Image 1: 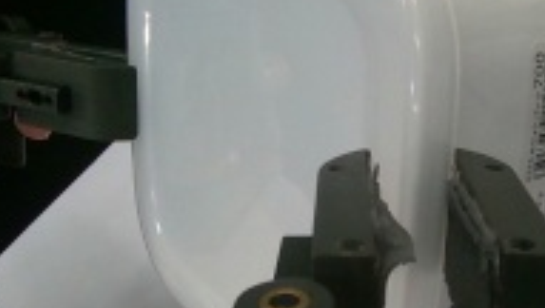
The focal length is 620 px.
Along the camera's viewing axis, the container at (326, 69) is 13.1 cm out.
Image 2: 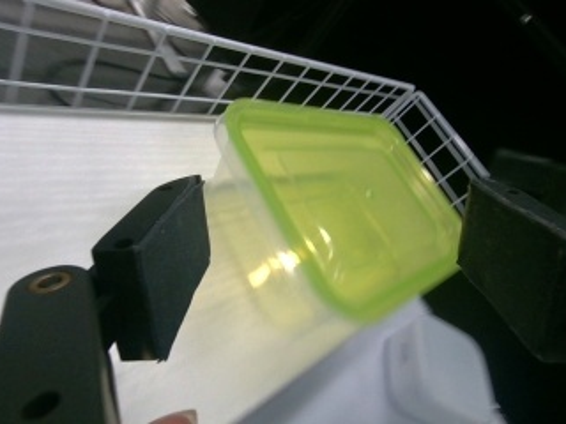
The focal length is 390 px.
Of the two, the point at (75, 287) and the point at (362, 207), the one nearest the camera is the point at (75, 287).
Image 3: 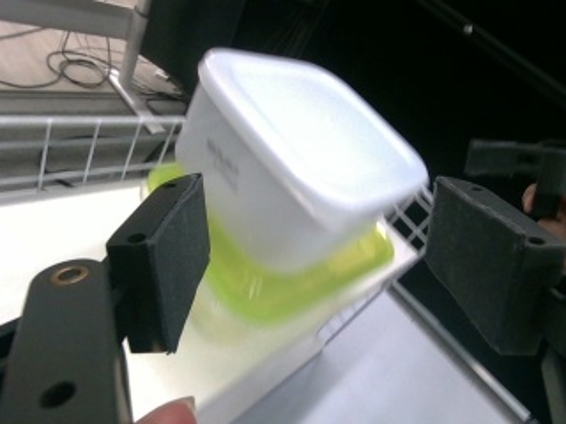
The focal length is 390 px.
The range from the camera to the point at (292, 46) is 148.7 cm.
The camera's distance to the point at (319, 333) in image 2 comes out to 18.7 cm.
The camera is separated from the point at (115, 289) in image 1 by 42.6 cm.
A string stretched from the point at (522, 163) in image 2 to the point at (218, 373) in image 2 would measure 22.3 cm.
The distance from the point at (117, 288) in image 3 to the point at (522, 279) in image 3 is 8.2 cm.
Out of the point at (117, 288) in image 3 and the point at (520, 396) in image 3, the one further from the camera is the point at (520, 396) in image 3.
